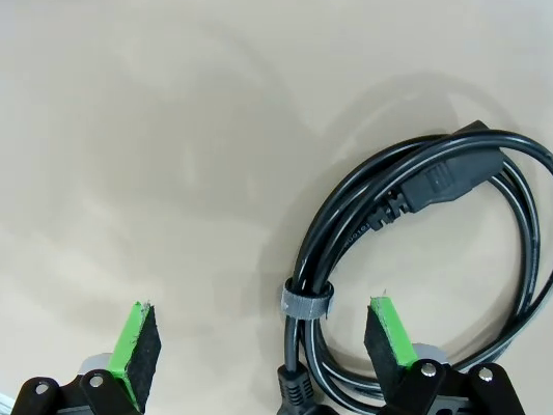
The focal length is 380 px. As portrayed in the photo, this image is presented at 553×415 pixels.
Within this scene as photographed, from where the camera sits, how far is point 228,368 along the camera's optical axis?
180 millimetres

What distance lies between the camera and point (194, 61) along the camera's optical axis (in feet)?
0.435

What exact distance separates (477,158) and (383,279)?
7.1 cm

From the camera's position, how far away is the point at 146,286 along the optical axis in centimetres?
16.1

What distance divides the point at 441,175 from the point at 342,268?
61mm

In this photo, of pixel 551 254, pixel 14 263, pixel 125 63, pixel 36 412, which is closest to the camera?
pixel 36 412

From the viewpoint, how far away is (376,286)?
0.170 meters

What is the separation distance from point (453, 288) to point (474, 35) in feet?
0.401

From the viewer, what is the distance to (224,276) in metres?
0.162

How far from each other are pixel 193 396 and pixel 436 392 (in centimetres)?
14.5

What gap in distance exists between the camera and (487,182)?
15.8 cm

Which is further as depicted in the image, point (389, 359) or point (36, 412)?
point (389, 359)

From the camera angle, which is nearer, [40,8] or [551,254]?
[40,8]

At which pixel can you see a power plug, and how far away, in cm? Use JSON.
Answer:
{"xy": [448, 176], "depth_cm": 13.1}

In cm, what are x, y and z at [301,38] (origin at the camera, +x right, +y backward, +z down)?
(1.0, -13.3, -6.4)

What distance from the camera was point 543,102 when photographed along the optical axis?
147 millimetres

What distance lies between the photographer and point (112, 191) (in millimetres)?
146

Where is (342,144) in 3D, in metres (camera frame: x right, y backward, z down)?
(0.027, -0.147, -0.025)
